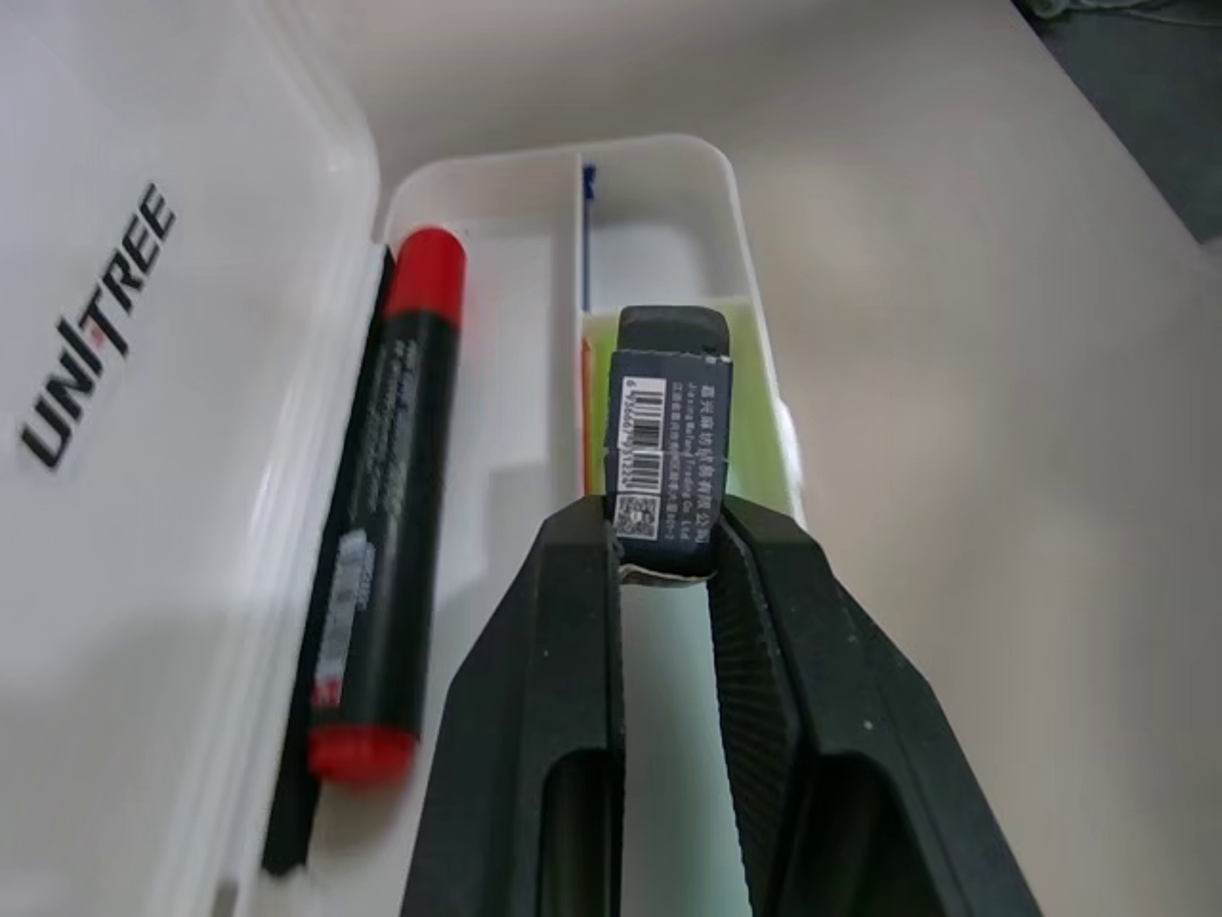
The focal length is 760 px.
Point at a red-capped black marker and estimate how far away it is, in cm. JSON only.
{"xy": [367, 698], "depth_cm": 11.2}
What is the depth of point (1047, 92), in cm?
19.7
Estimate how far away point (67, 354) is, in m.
0.099
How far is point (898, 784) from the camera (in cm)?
5.8
